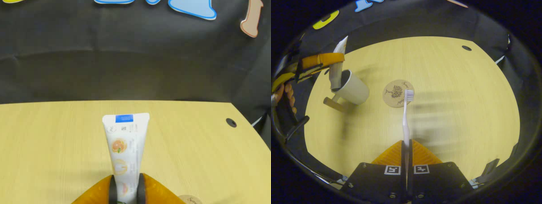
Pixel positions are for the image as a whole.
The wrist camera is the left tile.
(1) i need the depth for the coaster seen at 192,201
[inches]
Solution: 8.4
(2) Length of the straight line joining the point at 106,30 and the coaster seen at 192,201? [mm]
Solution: 564
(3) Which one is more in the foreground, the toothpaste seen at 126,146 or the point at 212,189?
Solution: toothpaste seen at 126,146
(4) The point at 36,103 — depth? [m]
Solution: 0.425
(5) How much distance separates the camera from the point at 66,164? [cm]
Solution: 25.8
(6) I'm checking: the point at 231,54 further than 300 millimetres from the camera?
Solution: Yes.
